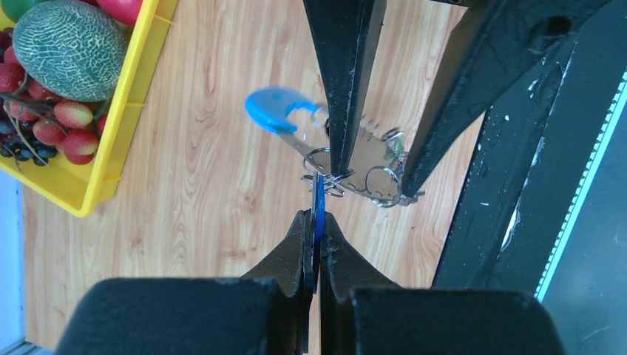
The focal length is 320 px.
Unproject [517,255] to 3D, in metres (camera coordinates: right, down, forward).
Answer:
(0.246, 0.093, 0.394)

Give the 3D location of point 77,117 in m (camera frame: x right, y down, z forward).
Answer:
(-0.317, -0.082, 0.414)

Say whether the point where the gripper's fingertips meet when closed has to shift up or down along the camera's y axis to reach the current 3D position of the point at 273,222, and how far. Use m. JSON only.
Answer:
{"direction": "down", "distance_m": 0.043}

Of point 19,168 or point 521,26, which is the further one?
point 19,168

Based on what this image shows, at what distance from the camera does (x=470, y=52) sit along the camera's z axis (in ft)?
0.27

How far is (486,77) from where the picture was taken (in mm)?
86

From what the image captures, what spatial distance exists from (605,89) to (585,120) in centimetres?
3.6

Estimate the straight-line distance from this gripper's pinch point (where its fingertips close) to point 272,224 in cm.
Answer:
32.8

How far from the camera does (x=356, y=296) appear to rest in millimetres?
35

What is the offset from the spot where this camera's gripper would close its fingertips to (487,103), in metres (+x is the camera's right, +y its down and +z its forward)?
(0.051, -0.040, -0.056)

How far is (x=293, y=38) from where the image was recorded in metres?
0.41

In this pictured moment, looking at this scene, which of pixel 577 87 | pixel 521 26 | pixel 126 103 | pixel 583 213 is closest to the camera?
pixel 521 26

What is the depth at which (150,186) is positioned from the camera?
502 mm

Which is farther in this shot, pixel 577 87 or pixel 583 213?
pixel 583 213

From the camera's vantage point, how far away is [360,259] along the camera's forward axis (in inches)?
3.54

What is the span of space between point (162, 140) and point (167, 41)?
143 millimetres

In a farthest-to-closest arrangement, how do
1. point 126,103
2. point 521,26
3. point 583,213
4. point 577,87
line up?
point 126,103
point 583,213
point 577,87
point 521,26

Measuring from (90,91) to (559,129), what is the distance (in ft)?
1.84

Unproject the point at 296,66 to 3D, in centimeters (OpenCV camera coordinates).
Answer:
(-2.9, -14.8, 41.6)

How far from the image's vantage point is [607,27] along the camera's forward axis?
1.086ft

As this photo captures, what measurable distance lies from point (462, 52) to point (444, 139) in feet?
0.10

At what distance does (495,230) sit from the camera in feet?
1.30

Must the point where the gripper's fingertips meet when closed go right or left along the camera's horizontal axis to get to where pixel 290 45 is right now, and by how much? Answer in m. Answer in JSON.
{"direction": "left", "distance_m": 0.035}

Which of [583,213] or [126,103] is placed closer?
[583,213]

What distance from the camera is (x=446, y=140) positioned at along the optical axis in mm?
106

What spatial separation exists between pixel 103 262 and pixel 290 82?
0.46 m

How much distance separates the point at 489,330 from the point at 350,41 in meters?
0.08
